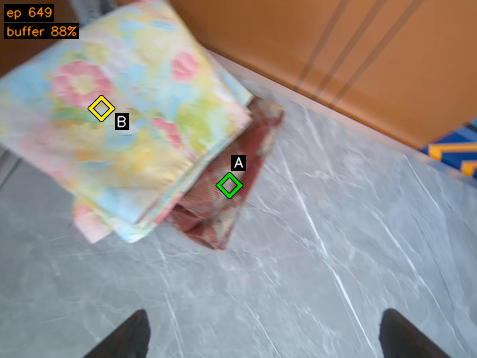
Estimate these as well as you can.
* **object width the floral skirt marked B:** 19.9 centimetres
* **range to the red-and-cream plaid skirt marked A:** 28.4 centimetres
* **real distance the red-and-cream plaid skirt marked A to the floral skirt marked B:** 14.8 centimetres
